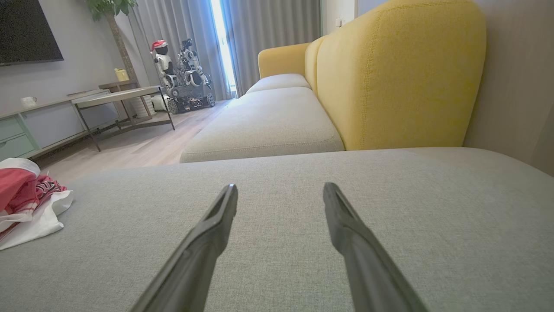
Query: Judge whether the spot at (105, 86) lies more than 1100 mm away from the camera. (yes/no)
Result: Yes.
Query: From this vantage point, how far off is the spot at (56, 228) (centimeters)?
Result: Around 33 cm.
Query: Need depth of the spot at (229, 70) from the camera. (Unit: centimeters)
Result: Around 368 cm.
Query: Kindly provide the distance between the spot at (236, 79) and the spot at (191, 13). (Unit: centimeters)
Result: Around 116 cm.
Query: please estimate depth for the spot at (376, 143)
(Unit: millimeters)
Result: Around 603 mm.
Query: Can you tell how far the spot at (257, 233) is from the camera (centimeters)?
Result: Around 27 cm.
